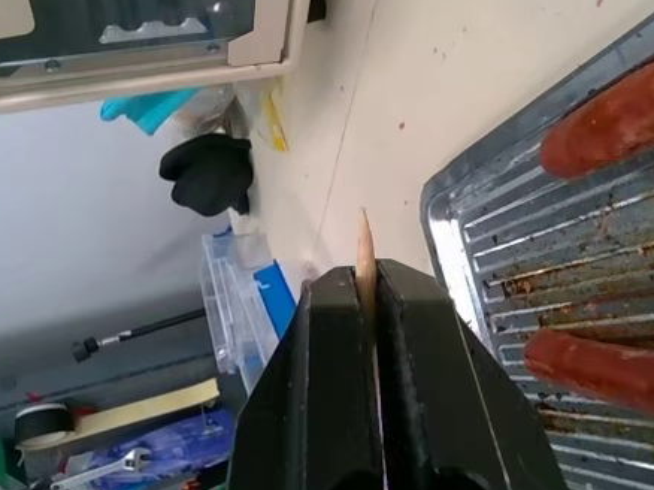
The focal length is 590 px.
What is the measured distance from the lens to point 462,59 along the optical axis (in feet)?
0.828

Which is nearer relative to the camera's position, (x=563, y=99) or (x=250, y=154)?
(x=563, y=99)

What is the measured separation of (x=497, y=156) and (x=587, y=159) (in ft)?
0.228

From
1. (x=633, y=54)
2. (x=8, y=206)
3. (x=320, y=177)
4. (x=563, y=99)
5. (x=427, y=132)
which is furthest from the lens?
(x=8, y=206)

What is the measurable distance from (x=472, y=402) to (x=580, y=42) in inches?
6.18

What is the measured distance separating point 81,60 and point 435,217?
199mm

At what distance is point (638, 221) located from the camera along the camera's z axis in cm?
16.8

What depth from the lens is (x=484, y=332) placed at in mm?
261

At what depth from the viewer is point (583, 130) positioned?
0.156 meters

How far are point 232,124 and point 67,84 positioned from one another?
0.401m

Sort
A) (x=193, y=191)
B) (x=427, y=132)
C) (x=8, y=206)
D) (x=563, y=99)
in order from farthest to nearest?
1. (x=8, y=206)
2. (x=193, y=191)
3. (x=427, y=132)
4. (x=563, y=99)

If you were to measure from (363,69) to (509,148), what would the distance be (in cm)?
16.3

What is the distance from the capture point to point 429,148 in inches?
11.78

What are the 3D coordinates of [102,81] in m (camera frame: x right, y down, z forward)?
(-0.122, -0.089, 0.320)

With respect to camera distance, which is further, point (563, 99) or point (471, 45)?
point (471, 45)

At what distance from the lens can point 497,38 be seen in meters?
0.223

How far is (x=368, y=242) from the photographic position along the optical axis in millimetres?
96

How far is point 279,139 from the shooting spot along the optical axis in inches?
21.95

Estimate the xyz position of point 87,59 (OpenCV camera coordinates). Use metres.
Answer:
(-0.124, -0.097, 0.306)

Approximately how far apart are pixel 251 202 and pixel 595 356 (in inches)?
24.30

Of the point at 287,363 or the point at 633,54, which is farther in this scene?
the point at 633,54

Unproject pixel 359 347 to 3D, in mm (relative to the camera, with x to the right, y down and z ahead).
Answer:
(4, 12, 70)

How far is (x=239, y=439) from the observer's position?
0.206ft
